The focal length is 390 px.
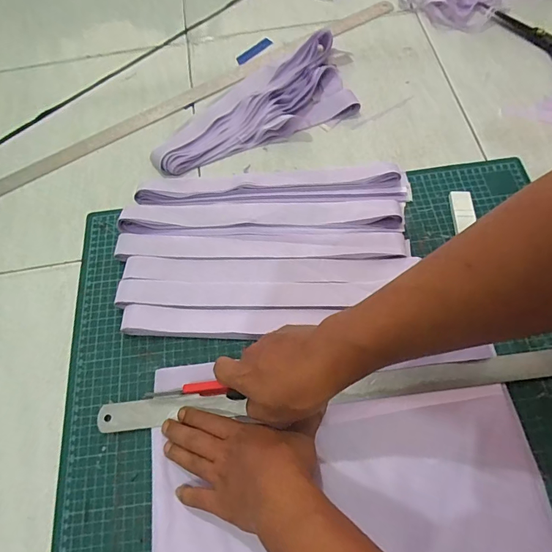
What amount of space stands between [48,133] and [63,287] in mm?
260

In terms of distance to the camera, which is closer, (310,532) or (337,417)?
(310,532)

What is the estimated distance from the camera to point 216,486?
1.124ft

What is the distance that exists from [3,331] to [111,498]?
9.57 inches

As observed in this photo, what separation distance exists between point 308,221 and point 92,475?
370mm

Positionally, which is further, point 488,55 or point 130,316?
point 488,55

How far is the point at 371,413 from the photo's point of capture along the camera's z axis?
0.400m

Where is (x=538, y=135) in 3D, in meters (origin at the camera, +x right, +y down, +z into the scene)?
(0.373, -0.200, 0.553)

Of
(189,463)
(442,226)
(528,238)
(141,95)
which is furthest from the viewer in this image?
(141,95)

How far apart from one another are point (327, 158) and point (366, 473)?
0.399m

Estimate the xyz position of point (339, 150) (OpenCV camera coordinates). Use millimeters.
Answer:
(90, -179, 554)

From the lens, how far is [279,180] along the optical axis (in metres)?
0.523

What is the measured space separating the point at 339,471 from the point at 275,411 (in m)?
0.110

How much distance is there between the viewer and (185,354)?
0.444 meters

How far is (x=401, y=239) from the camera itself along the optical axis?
47.6cm

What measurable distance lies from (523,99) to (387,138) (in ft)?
0.710

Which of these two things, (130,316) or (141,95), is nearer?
(130,316)

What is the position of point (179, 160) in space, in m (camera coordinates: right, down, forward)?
(-0.135, -0.161, 0.543)

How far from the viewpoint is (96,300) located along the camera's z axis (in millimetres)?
474

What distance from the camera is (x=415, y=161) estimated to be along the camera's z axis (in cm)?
54.4

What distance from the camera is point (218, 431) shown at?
14.66 inches

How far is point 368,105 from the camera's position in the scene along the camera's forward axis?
1.916ft

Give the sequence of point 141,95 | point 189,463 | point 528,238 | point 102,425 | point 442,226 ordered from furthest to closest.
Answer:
point 141,95
point 442,226
point 102,425
point 189,463
point 528,238
